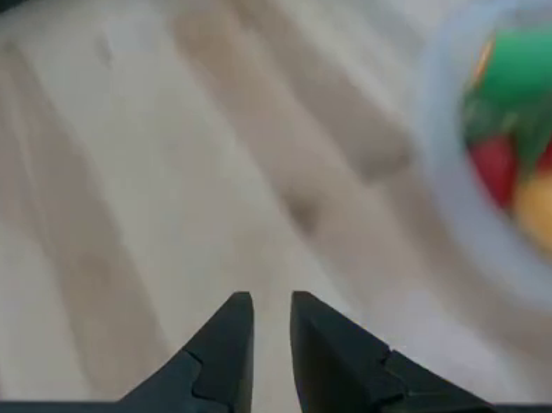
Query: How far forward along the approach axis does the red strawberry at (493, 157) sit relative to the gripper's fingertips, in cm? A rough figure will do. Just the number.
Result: 10
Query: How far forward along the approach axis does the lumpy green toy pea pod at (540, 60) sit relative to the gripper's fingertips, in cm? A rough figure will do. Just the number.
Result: 12
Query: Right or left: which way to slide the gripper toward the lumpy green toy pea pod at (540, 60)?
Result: right
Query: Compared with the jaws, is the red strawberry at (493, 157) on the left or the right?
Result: right
